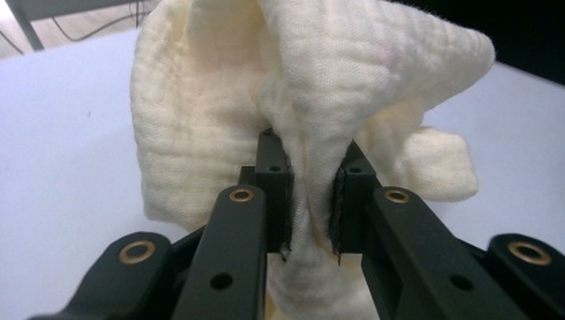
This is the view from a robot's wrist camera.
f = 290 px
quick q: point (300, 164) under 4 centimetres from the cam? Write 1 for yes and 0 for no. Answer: 0
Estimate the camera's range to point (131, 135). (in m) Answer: 0.203 metres
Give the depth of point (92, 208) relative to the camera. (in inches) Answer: 6.3 inches
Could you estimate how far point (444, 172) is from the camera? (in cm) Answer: 11.4 centimetres
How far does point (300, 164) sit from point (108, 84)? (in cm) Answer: 22.5 centimetres
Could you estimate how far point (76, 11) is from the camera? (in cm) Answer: 131.1 centimetres
